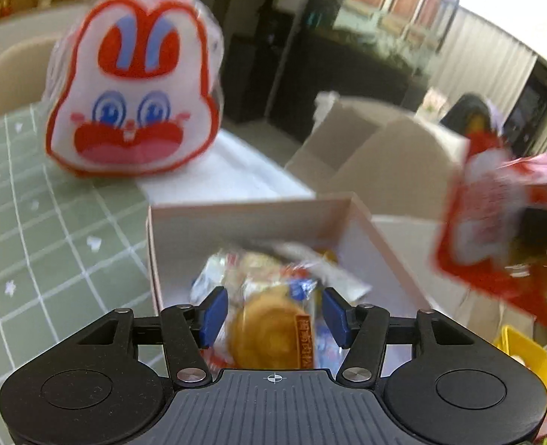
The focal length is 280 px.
Need depth of the surface at (430, 178) from the camera. Answer in centimeters. Reply in plain English.
Answer: I'd say 41.5 centimeters.
Which object lies further away from the lens, the surface at (380, 121) or the surface at (133, 318)? Reply in plain English.
Answer: The surface at (380, 121) is the farther one.
Let me know the depth of the surface at (216, 114). Answer in centimeters. Reply in plain English.
Answer: Somewhere near 30.7 centimeters.
From where this photo was taken, how far away is the surface at (148, 41)? Answer in centimeters. Reply in plain English.
Answer: Approximately 20.6 centimeters.
Camera-to-surface at (345, 5) range? Answer in centimeters. Reply in plain English.
Answer: I'd estimate 157.6 centimeters.
how far is the surface at (380, 121) from the surface at (345, 5) in real life
Answer in centimeters. Reply in plain English.
Answer: 176.7 centimeters
How far back from the lens is the surface at (356, 230)? Answer in centimeters. Reply in plain English.
Answer: Looks like 27.4 centimeters.
